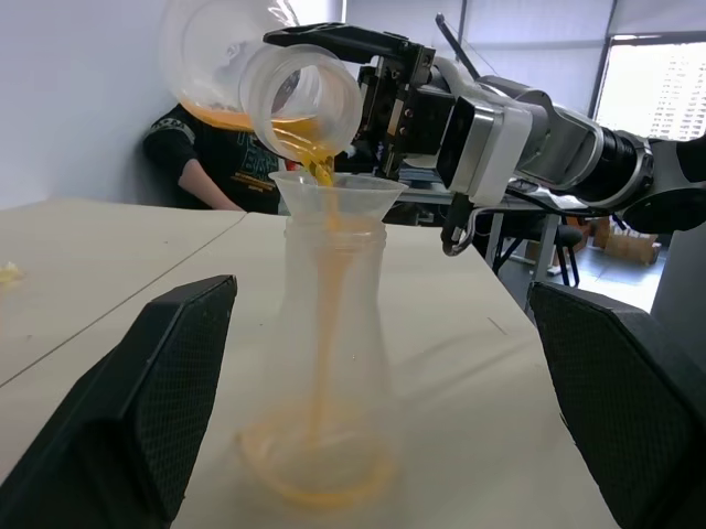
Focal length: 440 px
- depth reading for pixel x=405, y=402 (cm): 29.0
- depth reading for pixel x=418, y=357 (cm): 35.2
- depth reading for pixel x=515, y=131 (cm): 22.1
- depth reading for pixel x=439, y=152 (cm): 23.8
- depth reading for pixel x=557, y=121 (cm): 29.7
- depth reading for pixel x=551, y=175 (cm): 32.2
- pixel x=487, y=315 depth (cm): 45.2
